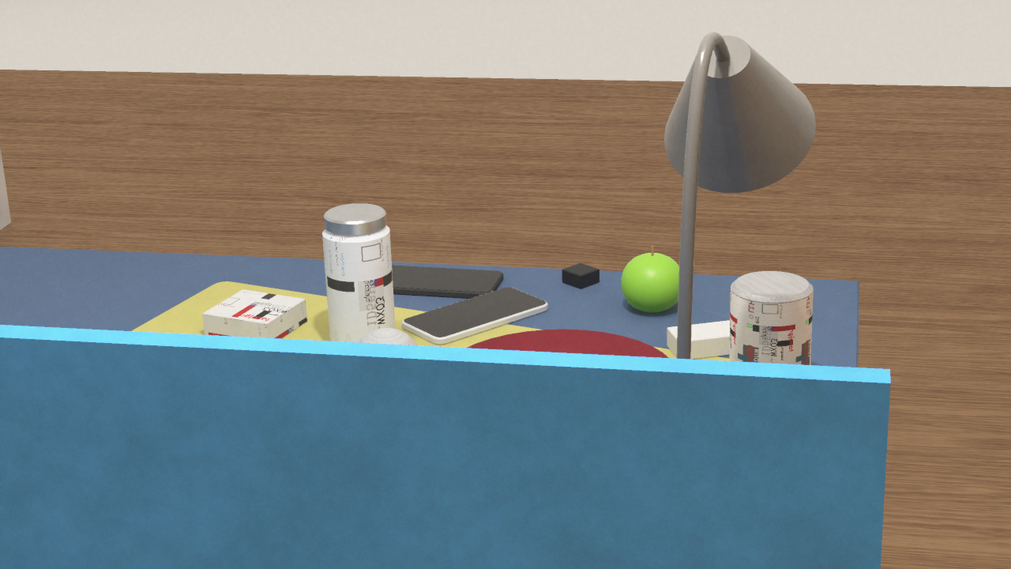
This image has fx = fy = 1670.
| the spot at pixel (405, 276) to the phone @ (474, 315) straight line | 15 centimeters |
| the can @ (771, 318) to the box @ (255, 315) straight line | 54 centimeters |
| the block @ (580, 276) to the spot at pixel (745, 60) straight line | 63 centimeters |
